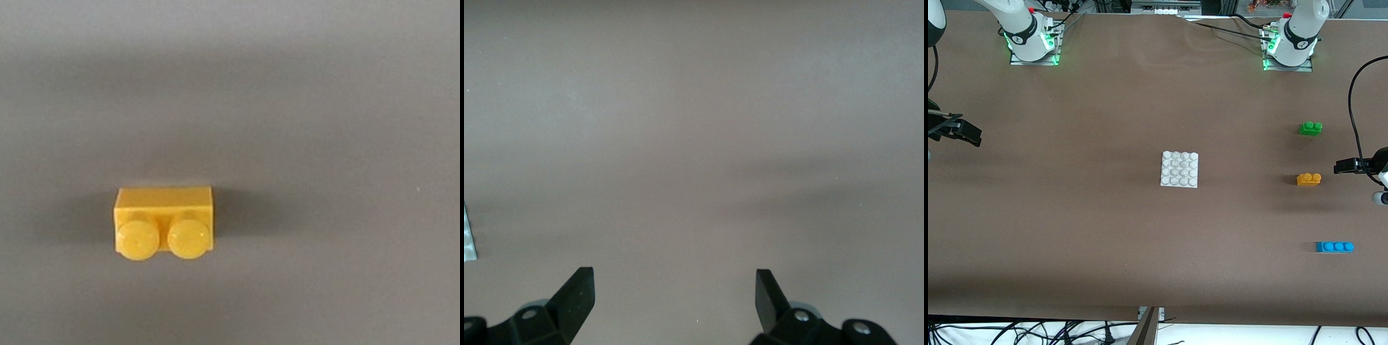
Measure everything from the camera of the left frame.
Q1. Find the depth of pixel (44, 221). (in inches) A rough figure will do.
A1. approx. 17 in

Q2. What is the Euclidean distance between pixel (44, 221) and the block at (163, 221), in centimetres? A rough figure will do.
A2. approx. 9 cm

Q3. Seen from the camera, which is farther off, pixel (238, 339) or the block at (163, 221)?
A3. pixel (238, 339)

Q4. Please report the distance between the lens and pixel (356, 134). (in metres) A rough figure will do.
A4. approx. 0.43 m

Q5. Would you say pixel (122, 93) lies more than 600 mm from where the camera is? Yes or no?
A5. no

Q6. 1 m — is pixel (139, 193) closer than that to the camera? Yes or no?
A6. yes

